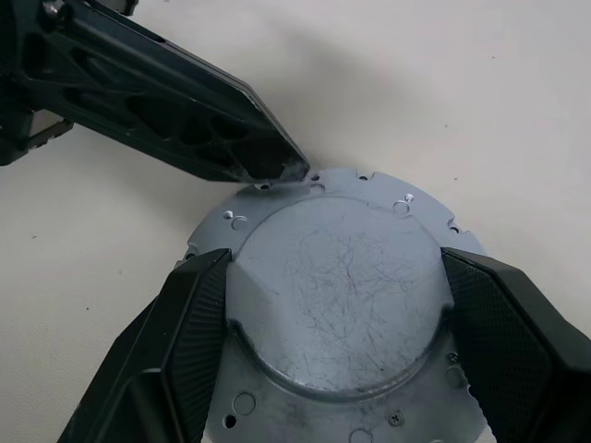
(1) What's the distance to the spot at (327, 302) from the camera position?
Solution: 91 millimetres
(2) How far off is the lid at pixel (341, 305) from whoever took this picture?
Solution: 90 millimetres
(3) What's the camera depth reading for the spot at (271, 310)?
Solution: 90 millimetres
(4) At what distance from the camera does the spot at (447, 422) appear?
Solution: 80 millimetres
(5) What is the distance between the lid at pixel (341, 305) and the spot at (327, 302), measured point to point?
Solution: 4 millimetres
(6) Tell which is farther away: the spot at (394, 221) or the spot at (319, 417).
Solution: The spot at (394, 221)
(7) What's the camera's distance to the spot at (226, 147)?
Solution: 100 millimetres
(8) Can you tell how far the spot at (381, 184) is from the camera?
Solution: 113 millimetres
